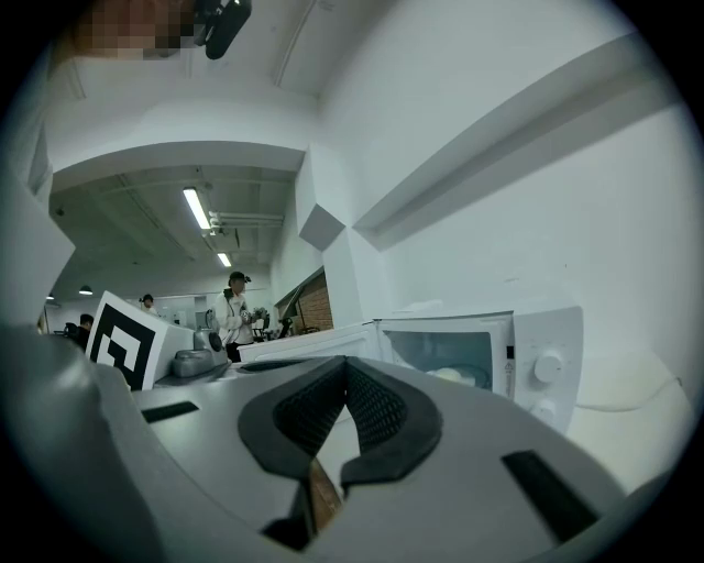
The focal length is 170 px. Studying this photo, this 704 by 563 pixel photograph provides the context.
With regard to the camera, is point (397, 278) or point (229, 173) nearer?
point (397, 278)

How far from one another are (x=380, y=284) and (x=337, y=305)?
1.080 feet

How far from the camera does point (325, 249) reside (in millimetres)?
1160

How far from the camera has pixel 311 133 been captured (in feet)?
3.471

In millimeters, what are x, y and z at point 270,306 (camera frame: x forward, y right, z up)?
(5073, -2676, -909)

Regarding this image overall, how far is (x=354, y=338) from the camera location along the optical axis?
0.425 meters

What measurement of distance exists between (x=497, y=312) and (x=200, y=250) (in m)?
5.911

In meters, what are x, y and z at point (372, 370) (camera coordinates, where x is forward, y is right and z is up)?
(0.092, 0.012, -0.055)

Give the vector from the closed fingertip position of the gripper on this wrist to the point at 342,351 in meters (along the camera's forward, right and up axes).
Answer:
(0.304, -0.017, -0.136)

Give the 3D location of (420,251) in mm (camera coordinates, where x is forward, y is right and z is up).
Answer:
(712, 309, 123)

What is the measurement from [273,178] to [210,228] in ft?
5.256

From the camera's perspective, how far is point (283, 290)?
3.294m

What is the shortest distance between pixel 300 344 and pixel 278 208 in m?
3.369

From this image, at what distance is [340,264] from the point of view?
0.975 metres

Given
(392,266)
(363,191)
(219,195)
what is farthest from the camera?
(219,195)

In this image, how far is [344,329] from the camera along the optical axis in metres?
0.416

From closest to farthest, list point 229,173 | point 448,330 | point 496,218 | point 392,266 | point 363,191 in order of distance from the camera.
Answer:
point 448,330 → point 496,218 → point 363,191 → point 392,266 → point 229,173

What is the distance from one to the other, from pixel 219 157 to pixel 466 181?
1474 millimetres

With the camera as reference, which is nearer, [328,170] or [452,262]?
[452,262]

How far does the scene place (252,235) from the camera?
150.48 inches

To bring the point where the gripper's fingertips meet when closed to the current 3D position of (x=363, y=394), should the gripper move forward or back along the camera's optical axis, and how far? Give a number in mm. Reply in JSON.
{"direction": "back", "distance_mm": 20}

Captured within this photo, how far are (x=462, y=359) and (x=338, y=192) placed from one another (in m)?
0.995

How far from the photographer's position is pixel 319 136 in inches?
42.58

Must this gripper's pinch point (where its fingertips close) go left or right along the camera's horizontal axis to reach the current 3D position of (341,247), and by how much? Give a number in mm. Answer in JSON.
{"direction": "left", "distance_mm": 53}

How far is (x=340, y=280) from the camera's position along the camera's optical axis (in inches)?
38.93

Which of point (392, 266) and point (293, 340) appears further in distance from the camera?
point (392, 266)

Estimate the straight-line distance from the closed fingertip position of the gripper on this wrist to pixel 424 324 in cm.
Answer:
28.3
